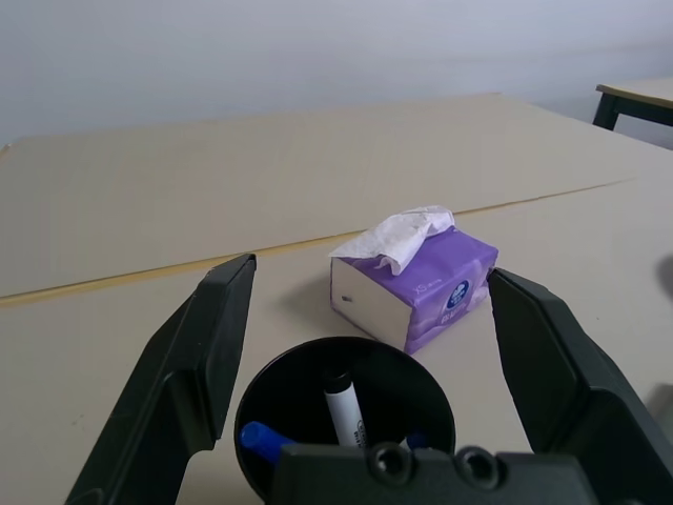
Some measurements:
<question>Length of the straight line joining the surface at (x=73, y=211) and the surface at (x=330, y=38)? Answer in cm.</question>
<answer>66.7</answer>
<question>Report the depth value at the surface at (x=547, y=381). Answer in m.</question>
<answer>0.089</answer>
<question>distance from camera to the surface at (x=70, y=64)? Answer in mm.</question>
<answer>778</answer>
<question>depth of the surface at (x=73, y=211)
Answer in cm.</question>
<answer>52.4</answer>
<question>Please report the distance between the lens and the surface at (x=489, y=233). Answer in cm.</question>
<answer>49.8</answer>
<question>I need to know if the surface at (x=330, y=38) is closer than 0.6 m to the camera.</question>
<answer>no</answer>
